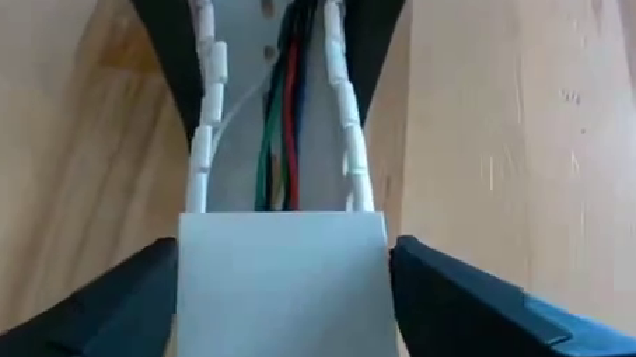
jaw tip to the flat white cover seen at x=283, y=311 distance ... 1.7 cm
